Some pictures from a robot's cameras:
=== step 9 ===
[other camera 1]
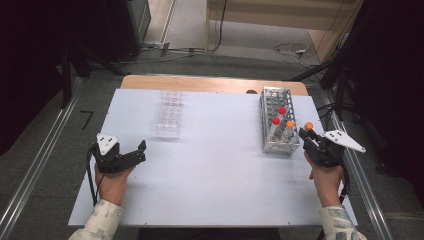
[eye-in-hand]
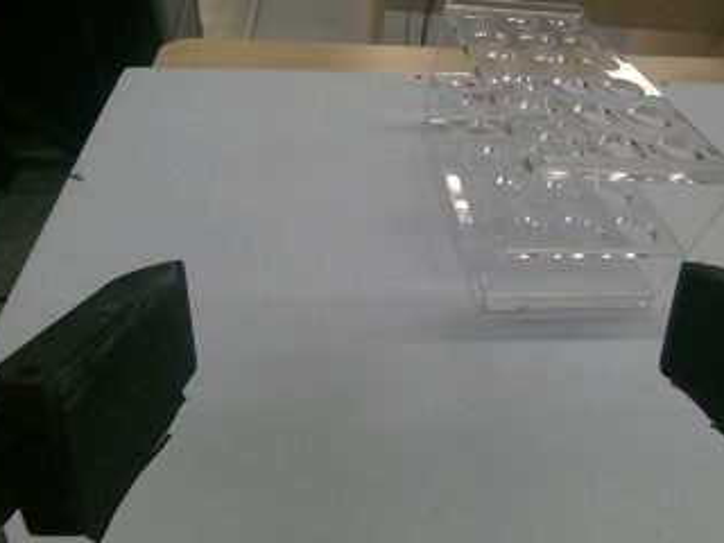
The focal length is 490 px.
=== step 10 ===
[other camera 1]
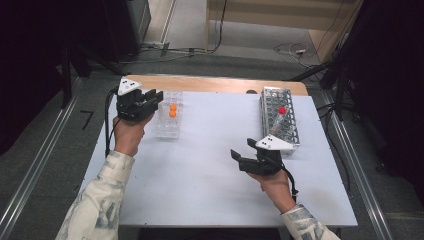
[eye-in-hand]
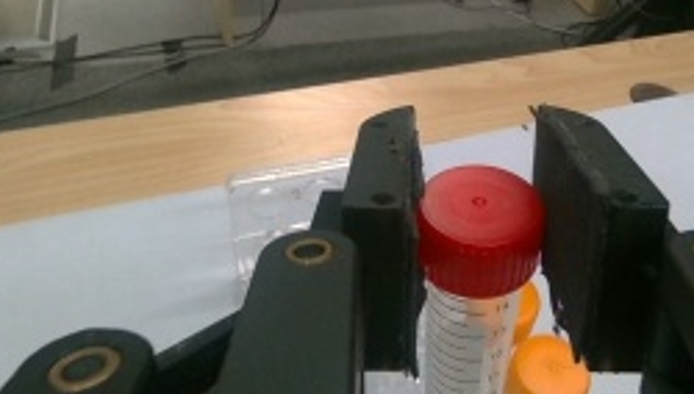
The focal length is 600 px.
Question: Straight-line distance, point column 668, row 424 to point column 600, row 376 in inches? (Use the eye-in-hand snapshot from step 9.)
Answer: 1.1 inches

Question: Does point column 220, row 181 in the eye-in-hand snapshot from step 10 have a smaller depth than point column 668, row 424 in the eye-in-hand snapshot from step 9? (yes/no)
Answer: no

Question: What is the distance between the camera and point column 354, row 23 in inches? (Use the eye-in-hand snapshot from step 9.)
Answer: 85.9 inches

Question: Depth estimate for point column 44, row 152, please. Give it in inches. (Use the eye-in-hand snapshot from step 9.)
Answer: 49.8 inches

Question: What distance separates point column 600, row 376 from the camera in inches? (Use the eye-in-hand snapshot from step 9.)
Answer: 7.4 inches

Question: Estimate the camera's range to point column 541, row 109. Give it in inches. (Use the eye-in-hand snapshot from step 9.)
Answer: 7.6 inches

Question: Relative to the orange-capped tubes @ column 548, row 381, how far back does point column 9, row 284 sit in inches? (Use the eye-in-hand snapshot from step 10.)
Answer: 6.2 inches

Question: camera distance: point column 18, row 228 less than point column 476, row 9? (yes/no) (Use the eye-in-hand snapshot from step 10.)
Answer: yes

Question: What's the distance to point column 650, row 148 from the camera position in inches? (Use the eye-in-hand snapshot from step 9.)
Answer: 6.8 inches

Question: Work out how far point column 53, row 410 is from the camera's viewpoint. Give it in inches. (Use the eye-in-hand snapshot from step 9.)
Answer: 2.2 inches

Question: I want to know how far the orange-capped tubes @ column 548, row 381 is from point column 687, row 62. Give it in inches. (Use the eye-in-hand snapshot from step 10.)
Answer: 18.5 inches

